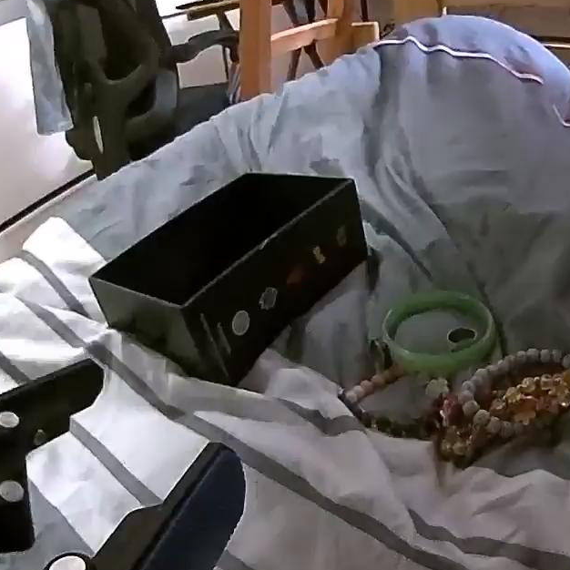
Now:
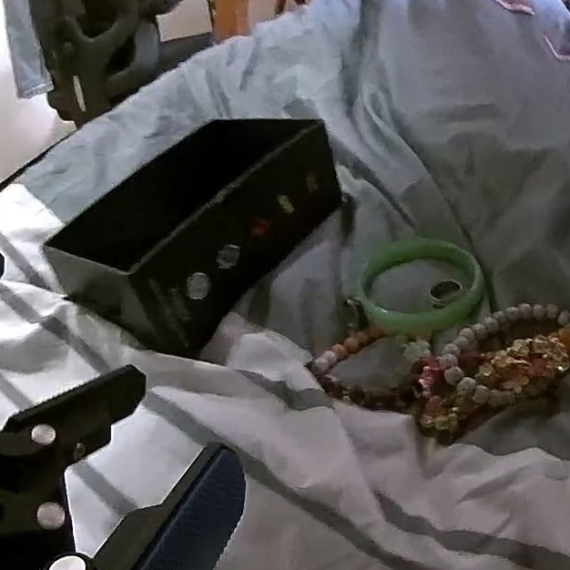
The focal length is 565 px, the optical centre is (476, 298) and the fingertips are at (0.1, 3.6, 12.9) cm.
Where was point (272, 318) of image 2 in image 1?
[306, 355]
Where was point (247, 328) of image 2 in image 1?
[283, 363]
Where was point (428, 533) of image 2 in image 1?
[448, 539]
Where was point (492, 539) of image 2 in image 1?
[503, 544]
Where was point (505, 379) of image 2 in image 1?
[515, 412]
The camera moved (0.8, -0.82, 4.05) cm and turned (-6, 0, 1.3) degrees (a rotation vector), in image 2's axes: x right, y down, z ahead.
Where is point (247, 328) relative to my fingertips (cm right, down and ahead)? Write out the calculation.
Same point in image 1: (283, 363)
Lens distortion: too large to triangulate
Estimated depth ≈ 29.3 cm
Right of the camera ≈ -12.6 cm
Down from the camera ≈ 1.6 cm
Offset = (right, down, depth) − fingertips = (-12.6, 1.6, 29.3) − (0.1, 3.6, 12.9) = (-12.7, -2.0, 16.4) cm
Between the fingers? no
